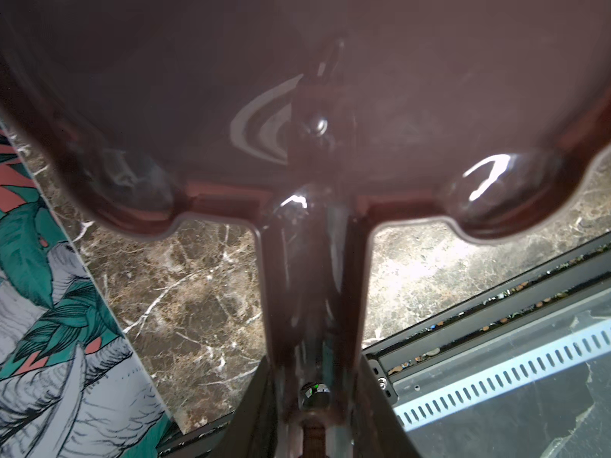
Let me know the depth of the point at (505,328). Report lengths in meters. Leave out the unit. 0.330
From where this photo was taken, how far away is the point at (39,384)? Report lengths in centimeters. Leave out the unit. 37.8
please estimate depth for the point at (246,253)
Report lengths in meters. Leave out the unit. 0.385
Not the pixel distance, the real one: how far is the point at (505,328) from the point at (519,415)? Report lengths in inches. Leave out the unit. 4.5
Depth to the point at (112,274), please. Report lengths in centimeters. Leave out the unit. 43.5
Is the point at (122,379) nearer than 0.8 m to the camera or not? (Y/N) Y
